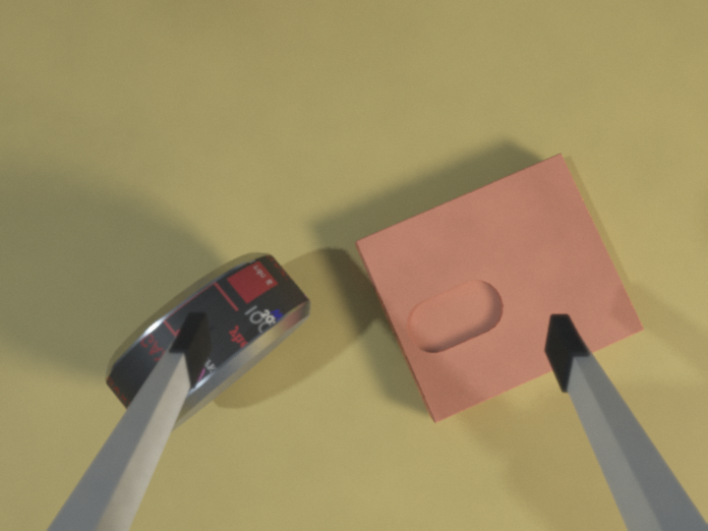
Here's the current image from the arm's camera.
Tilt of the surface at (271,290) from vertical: 34 degrees
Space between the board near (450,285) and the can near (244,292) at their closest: 3.4 centimeters
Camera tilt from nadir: 5 degrees
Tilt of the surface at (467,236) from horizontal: 0 degrees
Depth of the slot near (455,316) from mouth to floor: 0.4 centimeters
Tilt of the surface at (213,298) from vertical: 63 degrees
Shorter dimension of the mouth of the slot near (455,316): 2.6 centimeters
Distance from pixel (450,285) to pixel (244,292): 10.5 centimeters
